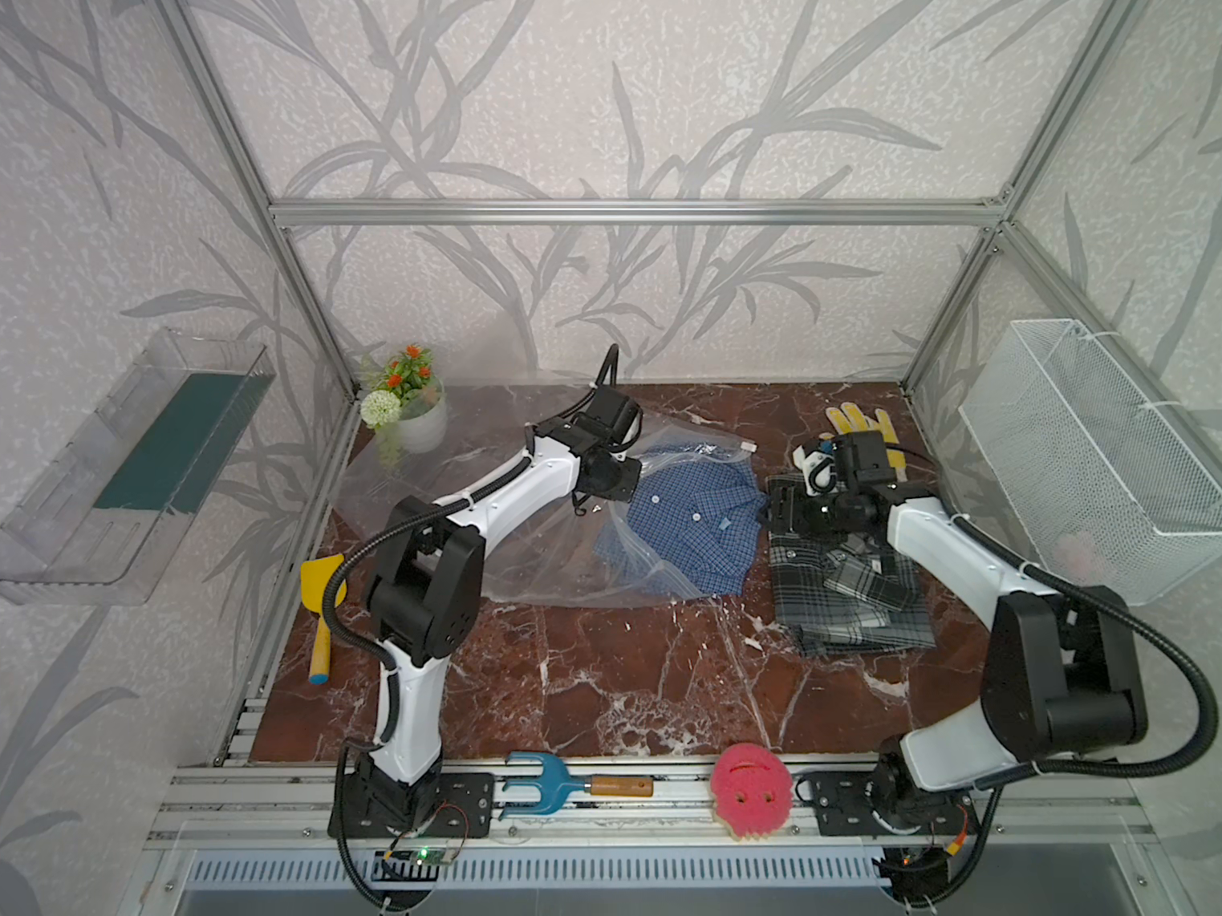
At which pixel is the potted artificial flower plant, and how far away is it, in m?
(408, 411), 1.007 m
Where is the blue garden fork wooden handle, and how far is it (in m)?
(558, 787), 0.745 m
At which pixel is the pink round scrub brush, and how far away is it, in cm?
(752, 786), 73.3 cm
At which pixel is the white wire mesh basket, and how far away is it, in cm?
(1124, 488), 62.7 cm
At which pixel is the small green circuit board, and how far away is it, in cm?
(410, 853), 71.7 cm
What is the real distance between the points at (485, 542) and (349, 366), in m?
0.827
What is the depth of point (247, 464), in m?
0.941
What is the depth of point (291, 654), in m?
0.876
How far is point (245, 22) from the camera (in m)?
0.769
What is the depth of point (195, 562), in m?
0.823
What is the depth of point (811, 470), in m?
0.839
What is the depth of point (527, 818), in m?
0.744
